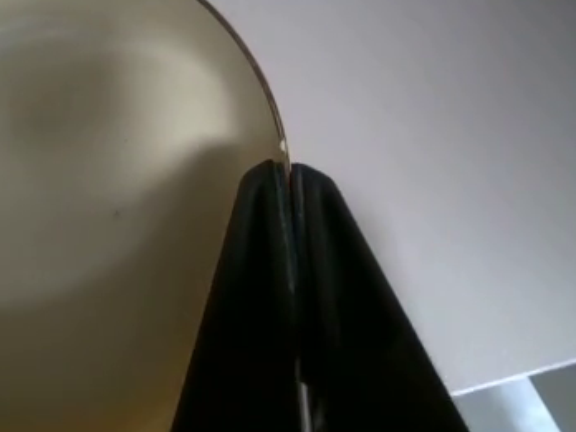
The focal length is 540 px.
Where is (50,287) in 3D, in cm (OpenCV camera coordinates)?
(-6.9, 2.1, 15.5)

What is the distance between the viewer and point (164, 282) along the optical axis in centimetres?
15.5

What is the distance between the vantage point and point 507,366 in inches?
5.75

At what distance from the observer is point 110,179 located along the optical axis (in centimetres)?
15.9

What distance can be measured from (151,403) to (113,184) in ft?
0.21

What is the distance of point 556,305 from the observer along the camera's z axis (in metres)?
0.15

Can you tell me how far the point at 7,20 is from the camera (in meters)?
0.16

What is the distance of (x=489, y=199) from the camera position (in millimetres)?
155

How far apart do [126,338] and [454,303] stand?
0.09 metres

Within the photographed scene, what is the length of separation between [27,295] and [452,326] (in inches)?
4.67

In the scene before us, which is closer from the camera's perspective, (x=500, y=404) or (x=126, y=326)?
(x=126, y=326)

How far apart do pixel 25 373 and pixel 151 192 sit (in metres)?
0.06

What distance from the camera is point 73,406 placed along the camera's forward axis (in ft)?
0.48

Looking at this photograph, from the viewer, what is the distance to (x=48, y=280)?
155 mm

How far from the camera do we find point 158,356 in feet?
0.49

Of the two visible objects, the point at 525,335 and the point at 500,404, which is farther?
the point at 500,404

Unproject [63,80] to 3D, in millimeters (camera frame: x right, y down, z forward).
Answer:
(-68, -41, 160)

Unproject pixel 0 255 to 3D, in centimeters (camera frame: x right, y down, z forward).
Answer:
(-8.5, 1.2, 15.6)

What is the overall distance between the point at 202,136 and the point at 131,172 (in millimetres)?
24

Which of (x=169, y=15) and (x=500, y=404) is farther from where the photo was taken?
(x=500, y=404)

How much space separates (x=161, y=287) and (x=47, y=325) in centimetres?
3.5
